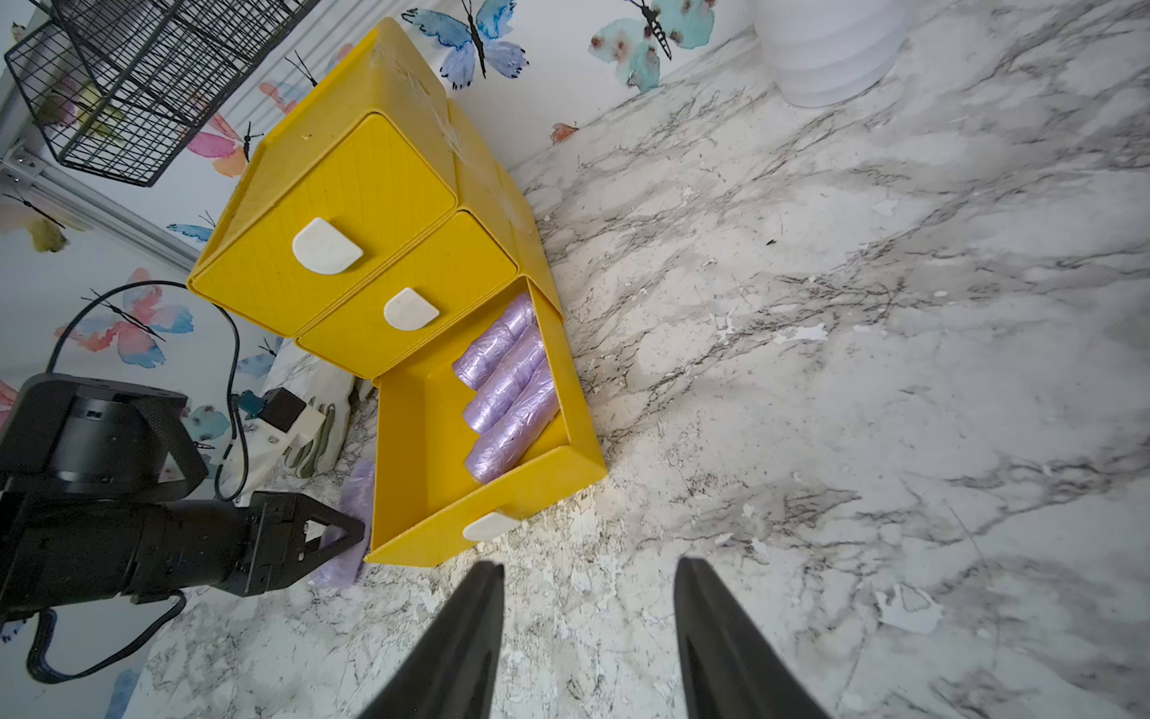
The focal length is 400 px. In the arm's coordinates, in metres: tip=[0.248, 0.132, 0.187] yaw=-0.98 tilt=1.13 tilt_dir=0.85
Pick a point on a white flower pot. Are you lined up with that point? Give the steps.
White flower pot: at (832, 43)
Going straight down, the gripper lands at: (735, 625)
Gap right in the image: about 0.159 m
Gap up in the image: about 0.352 m
Image right, in the arm's axes = (cos(yaw), sin(yaw)) = (cos(-0.98), sin(-0.98)) = (0.557, -0.830)
Image up, in the arm's axes = (-sin(yaw), cos(yaw)) = (0.830, 0.557)
Move = gap right * image right + gap up * image up = 0.159 * (0.557, -0.830) + 0.352 * (0.830, 0.557) = (0.381, 0.064) m
Goal = tip + move = (0.248, 0.132) + (0.381, 0.064) = (0.629, 0.196) m
Length of the move = sqrt(0.381^2 + 0.064^2) = 0.386 m
Lined up (within 0.02 m)? 0.386 >= 0.02, so no
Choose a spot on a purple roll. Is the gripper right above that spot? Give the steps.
Purple roll: at (473, 368)
Going straight down, the gripper lands at: (735, 625)
Gap right in the image: about -0.192 m
Gap up in the image: about 0.194 m
Image right, in the arm's axes = (cos(yaw), sin(yaw)) = (cos(-0.98), sin(-0.98)) = (0.557, -0.830)
Image up, in the arm's axes = (-sin(yaw), cos(yaw)) = (0.830, 0.557)
Move = gap right * image right + gap up * image up = -0.192 * (0.557, -0.830) + 0.194 * (0.830, 0.557) = (0.054, 0.267) m
Goal = tip + move = (0.248, 0.132) + (0.054, 0.267) = (0.302, 0.399) m
Length of the move = sqrt(0.054^2 + 0.267^2) = 0.272 m
Lined up (within 0.02 m)? 0.272 >= 0.02, so no
